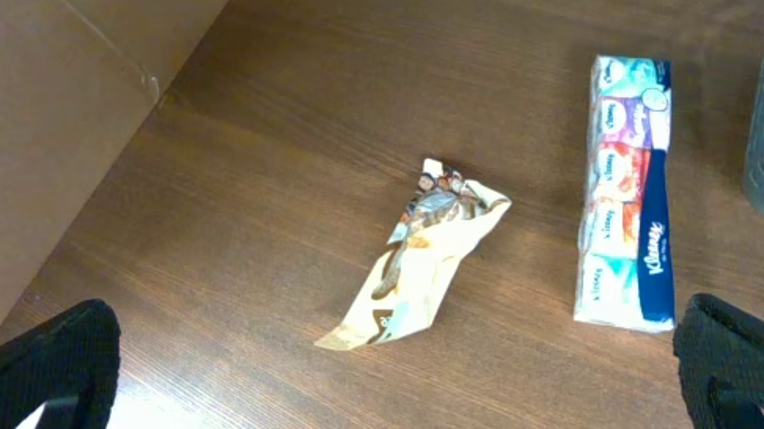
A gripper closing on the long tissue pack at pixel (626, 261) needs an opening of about 0.07 meters.
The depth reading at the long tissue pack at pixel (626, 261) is 0.44 meters.
